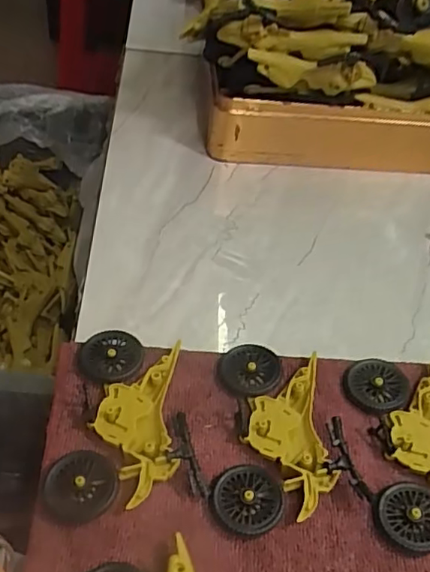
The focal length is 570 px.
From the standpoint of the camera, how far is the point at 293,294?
0.40 metres

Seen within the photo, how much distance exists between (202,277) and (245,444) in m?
0.14

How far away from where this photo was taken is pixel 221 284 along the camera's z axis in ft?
1.33

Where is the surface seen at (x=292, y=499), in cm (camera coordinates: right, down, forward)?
(4.1, 11.4, 29.0)

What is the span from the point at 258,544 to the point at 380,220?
283 mm

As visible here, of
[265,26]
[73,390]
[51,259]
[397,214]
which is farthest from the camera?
[51,259]

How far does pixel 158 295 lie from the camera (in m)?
0.39

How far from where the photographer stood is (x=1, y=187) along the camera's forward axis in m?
0.75

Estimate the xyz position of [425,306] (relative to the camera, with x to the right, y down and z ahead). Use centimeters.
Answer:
(14.7, 1.7, 40.6)

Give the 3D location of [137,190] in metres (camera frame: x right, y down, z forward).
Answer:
(-0.062, -0.072, 0.455)

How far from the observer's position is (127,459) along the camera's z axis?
0.29m

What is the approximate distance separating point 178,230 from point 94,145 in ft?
1.00

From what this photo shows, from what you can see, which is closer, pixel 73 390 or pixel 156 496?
pixel 156 496

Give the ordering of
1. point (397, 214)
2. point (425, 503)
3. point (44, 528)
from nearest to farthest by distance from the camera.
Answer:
point (44, 528) < point (425, 503) < point (397, 214)

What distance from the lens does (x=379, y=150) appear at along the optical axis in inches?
19.57

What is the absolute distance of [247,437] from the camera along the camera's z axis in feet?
1.01

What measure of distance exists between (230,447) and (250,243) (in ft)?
0.58

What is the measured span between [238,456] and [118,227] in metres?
0.20

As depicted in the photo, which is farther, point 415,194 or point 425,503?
point 415,194

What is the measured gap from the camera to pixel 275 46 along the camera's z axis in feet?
1.44

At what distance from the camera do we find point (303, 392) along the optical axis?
332mm

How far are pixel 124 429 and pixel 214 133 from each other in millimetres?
274

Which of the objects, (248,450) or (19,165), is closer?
(248,450)
